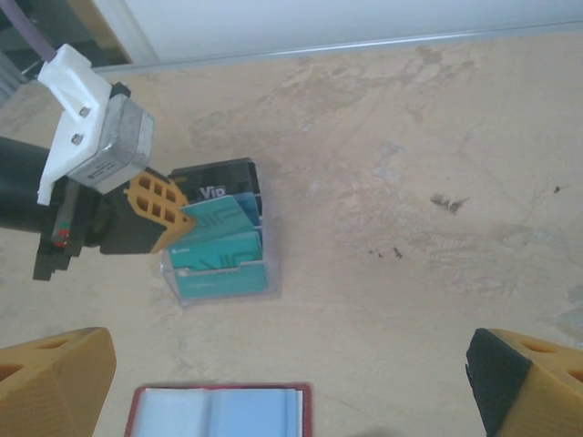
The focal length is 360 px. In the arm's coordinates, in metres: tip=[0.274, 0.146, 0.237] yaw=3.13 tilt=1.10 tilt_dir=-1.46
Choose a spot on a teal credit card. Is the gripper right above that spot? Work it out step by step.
Teal credit card: at (225, 252)
Going straight down, the gripper lands at: (360, 427)
Error right in the picture ≈ -0.108 m
Error up in the picture ≈ 0.141 m
Picture right, in the arm's axes = (cos(yaw), sin(yaw)) = (cos(3.13), sin(3.13)) = (-1.000, 0.012)
Picture up, in the arm's axes = (-sin(yaw), cos(yaw)) = (-0.012, -1.000)
Move = error right × picture right + error up × picture up = -0.108 × (-1.000, 0.012) + 0.141 × (-0.012, -1.000) = (0.106, -0.142) m
Goal = tip + move = (0.274, 0.146) + (0.106, -0.142) = (0.380, 0.004) m
Length of the move = √(0.106² + (-0.142)²) = 0.177 m
Lined up (within 0.02 m)? 0.177 ≥ 0.02, so no
